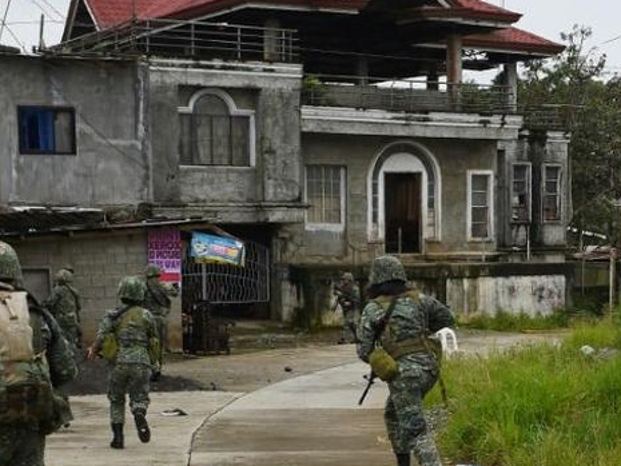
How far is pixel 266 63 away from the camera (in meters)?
23.0

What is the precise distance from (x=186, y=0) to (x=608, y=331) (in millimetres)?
15447

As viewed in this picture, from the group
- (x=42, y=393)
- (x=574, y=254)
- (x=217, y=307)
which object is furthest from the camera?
(x=574, y=254)

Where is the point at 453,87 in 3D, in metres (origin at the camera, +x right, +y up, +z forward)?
(3.47, 3.53, 26.20)

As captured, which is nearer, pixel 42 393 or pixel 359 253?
pixel 42 393

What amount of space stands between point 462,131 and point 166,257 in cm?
903

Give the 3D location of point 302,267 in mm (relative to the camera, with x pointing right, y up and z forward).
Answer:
(-179, -772, 23941)

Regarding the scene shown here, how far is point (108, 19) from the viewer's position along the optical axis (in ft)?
90.2

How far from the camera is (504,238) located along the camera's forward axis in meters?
29.0

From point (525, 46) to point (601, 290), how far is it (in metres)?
6.83

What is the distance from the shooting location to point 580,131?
33.5m

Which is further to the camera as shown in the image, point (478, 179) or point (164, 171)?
point (478, 179)

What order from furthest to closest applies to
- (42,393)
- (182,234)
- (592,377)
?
(182,234), (592,377), (42,393)

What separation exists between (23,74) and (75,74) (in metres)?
1.01

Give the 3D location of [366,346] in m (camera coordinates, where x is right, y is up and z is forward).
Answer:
(0.39, -0.79, 7.48)

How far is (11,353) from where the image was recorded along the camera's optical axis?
5.42 meters

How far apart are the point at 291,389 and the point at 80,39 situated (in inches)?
493

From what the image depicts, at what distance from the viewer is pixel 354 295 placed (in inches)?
878

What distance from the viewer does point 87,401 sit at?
13.8 m

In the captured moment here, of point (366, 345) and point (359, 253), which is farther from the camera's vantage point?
point (359, 253)

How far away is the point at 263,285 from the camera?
24614 mm

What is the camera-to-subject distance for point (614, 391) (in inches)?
352

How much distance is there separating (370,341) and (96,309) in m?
13.3
